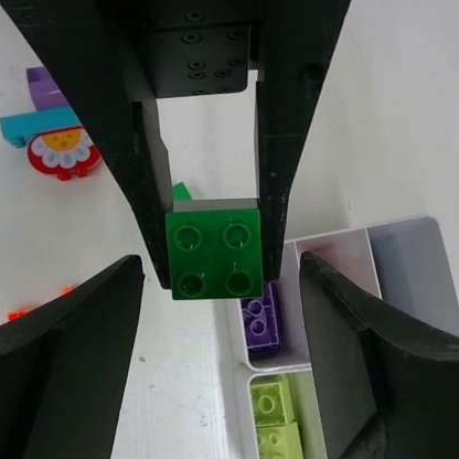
Any idea how wide the stored green brick @ (271, 397) is?
Answer: 3.2 cm
Estimate how far the purple brick @ (262, 324) lies from the stored green brick @ (271, 397) in the physical scene.
Answer: 5.7 cm
